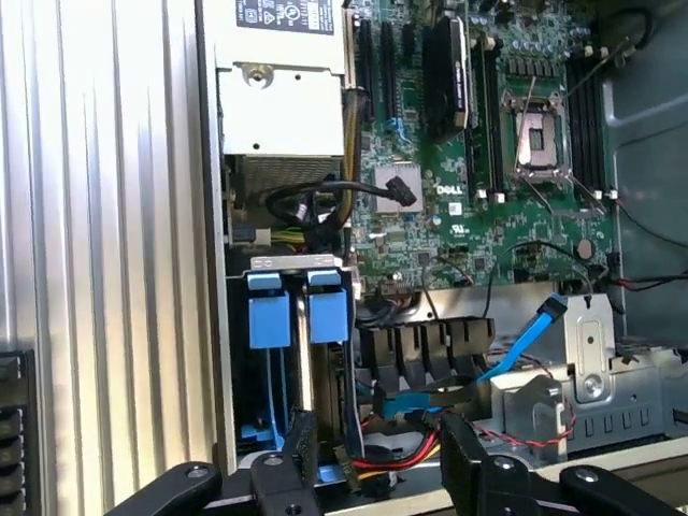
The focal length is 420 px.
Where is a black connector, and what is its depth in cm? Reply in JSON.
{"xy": [400, 190], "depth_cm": 30.9}
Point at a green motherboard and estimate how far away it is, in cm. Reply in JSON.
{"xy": [457, 223], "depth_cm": 40.5}
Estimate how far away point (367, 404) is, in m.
0.289
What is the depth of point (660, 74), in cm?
39.7
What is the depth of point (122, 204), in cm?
35.3
